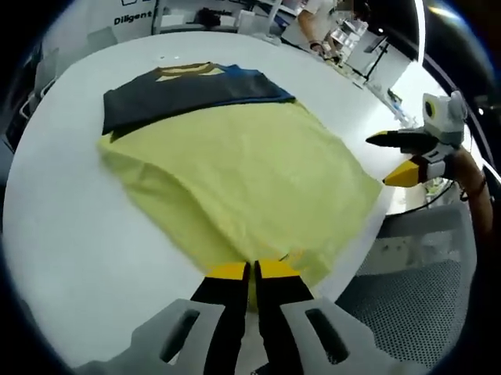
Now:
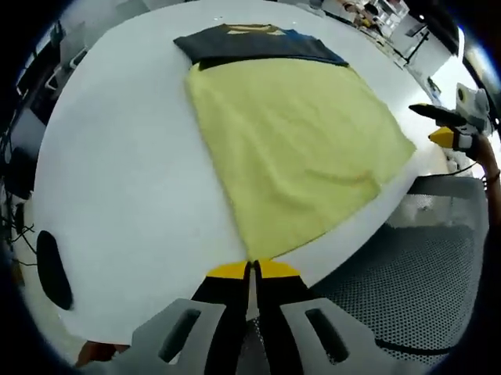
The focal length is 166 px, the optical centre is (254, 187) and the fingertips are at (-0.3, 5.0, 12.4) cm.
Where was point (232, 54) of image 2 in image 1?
[151, 113]
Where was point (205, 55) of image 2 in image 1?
[121, 119]
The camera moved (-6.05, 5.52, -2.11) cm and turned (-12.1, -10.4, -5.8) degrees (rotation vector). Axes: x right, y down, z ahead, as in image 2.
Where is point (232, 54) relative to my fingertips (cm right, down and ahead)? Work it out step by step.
In image 1: (151, 113)
Lens distortion: too large to triangulate
Depth by eye ≈ 18.4 cm
Right of the camera ≈ -3.1 cm
Down from the camera ≈ -19.7 cm
Offset = (right, down, depth) - fingertips = (-3.1, -19.7, 18.4) - (-0.3, 5.0, 12.4) = (-2.8, -24.7, 6.0) cm
Between the fingers? no
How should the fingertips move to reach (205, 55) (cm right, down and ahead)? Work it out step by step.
In image 1: (121, 119)
Lens distortion: too large to triangulate
Depth by eye ≈ 17.4 cm
Right of the camera ≈ -7.0 cm
Down from the camera ≈ -19.2 cm
Offset = (right, down, depth) - fingertips = (-7.0, -19.2, 17.4) - (-0.3, 5.0, 12.4) = (-6.7, -24.2, 5.0) cm
Between the fingers? no
